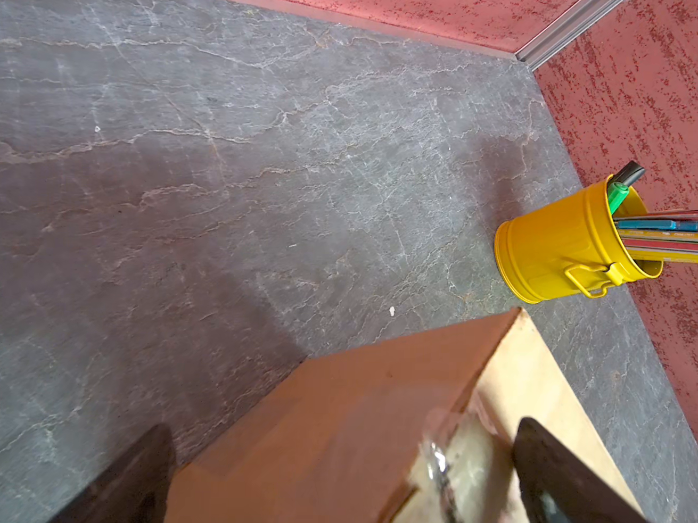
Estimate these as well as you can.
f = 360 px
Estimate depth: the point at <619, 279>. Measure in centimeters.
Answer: 31.7 centimeters.
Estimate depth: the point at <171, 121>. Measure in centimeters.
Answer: 24.3 centimeters.
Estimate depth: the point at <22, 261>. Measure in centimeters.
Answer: 18.3 centimeters.
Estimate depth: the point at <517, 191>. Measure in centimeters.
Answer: 45.9 centimeters.
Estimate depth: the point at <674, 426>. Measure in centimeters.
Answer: 50.6 centimeters.
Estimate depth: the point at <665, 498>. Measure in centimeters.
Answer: 44.5 centimeters.
